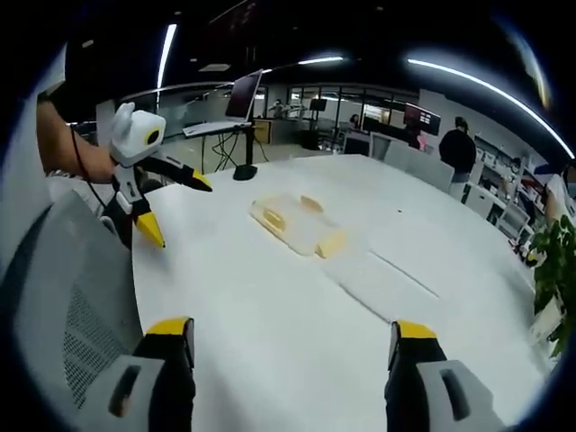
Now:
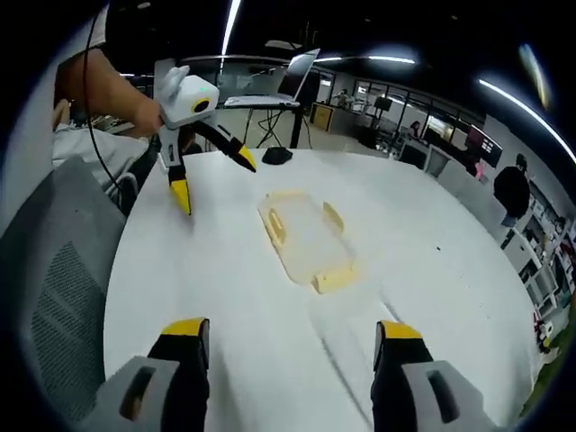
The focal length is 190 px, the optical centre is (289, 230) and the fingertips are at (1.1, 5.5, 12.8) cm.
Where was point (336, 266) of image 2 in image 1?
[328, 238]
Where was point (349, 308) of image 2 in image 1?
[349, 262]
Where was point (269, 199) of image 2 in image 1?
[257, 204]
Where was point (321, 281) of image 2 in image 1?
[323, 249]
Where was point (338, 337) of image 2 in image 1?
[352, 282]
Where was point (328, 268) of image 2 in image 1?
[322, 240]
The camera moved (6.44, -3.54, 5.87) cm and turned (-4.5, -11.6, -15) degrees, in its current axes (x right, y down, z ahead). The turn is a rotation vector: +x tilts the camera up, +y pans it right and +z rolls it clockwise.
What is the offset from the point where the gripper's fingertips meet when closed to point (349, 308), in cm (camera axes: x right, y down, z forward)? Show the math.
Same point in image 1: (349, 262)
Lens distortion: too large to triangulate
Depth ≈ 20.7 cm
Right of the camera ≈ 7.2 cm
Down from the camera ≈ 9.4 cm
Offset = (right, down, depth) - fingertips = (7.2, 9.4, 20.7) - (1.1, 5.5, 12.8) = (6.1, 3.9, 7.9) cm
Between the fingers? no
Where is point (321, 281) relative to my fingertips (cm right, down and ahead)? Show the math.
Same point in image 1: (323, 249)
Lens distortion: small
Without the rotation = (323, 249) rotated by (4.5, 11.6, 15) degrees = (359, 249)
Shift in x = 359 - 321 = 38 px
Pixels from centre = 359 - 289 = 70 px
Depth = (focal length · move right - pixels from centre · move ahead) / shift = (190 · 6.44 - 70 · 5.87) / 38 = (1223.6 - 410.9) / 38 = 812.7 / 38 = 21.4 cm
Right of the camera ≈ 3.8 cm
Down from the camera ≈ 5.9 cm
Offset = (right, down, depth) - fingertips = (3.8, 5.9, 21.4) - (1.1, 5.5, 12.8) = (2.7, 0.4, 8.6) cm
Between the fingers? no
